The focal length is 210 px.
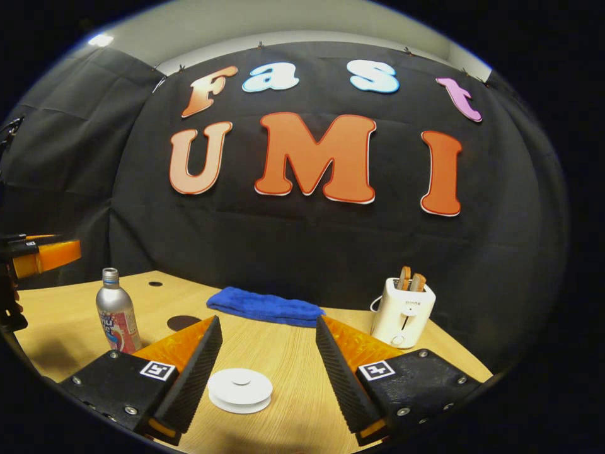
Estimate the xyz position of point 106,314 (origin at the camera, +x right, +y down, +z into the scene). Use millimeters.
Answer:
(-269, 143, 153)

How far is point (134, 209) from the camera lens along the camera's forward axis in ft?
2.08

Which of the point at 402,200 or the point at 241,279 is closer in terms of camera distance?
the point at 402,200

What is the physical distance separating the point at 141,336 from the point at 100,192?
2.382 ft

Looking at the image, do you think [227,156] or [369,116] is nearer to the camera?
[369,116]

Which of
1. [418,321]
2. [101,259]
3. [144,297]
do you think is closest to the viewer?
[418,321]

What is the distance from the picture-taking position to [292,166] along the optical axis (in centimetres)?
58.2

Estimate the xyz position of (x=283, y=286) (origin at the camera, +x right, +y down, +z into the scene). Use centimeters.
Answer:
(-5.9, 22.4, 63.8)

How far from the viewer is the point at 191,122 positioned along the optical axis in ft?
2.11

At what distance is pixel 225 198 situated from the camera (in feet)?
2.04

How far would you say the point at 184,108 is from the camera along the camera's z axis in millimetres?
656

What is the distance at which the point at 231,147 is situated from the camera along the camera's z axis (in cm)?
60.8

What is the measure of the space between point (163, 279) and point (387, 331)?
2.610ft

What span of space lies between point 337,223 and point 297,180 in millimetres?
185

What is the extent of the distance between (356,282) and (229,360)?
44.8 centimetres

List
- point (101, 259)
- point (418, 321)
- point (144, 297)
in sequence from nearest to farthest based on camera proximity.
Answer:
point (418, 321) → point (144, 297) → point (101, 259)

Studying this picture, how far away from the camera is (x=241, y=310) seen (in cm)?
51.9

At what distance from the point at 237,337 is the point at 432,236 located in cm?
63.0

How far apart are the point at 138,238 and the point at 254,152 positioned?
2.088ft

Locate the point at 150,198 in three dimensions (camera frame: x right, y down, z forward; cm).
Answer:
(-63.0, -14.5, 66.2)

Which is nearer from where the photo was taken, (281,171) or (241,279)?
(281,171)

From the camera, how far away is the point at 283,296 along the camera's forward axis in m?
0.65

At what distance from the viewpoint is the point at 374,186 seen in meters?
0.55
